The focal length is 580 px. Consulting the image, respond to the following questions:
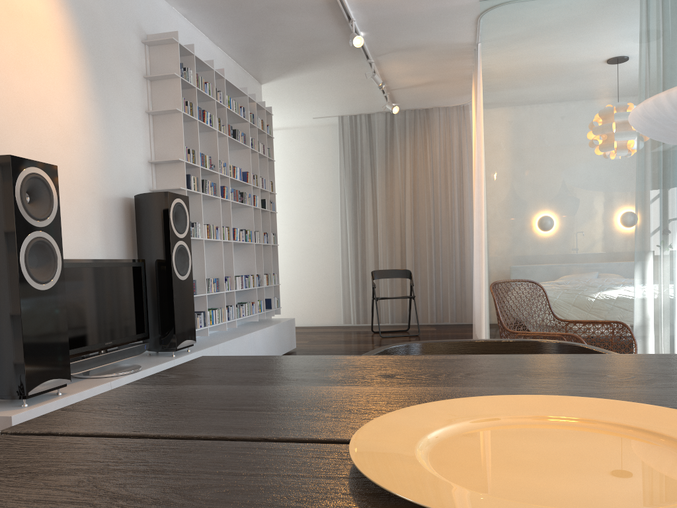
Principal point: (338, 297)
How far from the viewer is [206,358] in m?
1.16

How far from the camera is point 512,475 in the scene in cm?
47

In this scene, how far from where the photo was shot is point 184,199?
370 cm

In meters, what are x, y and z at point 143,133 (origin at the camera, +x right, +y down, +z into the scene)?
(-1.29, -1.09, 3.86)

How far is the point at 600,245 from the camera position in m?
4.32

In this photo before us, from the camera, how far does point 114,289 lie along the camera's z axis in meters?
3.16

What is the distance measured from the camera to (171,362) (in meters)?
3.43

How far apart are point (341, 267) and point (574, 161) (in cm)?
388

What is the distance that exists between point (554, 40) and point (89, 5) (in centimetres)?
316

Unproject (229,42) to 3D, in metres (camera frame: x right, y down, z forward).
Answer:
(-0.94, -2.19, 5.02)

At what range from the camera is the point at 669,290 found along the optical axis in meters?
4.24

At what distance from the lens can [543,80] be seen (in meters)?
4.33

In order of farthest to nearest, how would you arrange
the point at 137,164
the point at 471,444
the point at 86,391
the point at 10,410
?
the point at 137,164
the point at 86,391
the point at 10,410
the point at 471,444

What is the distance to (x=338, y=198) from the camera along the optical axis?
8040 millimetres

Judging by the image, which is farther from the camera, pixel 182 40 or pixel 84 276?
pixel 182 40

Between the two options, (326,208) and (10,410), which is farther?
(326,208)

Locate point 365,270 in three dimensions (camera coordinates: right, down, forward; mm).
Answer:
(351, -356, 7675)

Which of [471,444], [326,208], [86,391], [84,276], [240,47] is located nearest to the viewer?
[471,444]

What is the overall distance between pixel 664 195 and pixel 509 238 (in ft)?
3.65

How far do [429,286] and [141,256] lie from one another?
179 inches

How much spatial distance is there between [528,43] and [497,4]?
377 millimetres

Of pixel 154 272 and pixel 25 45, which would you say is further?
pixel 154 272

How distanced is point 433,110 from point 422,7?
9.65 ft
